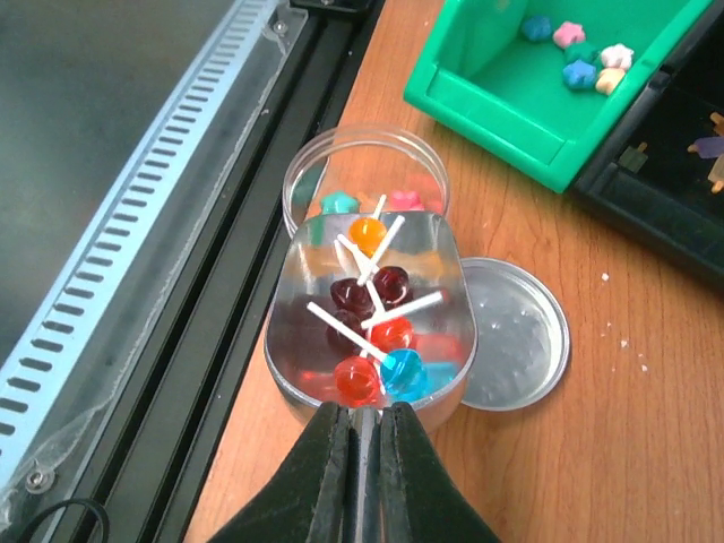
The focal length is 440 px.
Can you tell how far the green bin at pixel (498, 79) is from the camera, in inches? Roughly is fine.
13 in.
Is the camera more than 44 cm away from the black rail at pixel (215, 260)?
No.
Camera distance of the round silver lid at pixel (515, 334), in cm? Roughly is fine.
24 cm.
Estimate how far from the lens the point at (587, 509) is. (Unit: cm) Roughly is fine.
21 cm.
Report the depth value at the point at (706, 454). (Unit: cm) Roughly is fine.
22 cm.
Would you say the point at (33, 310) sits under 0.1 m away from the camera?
No.
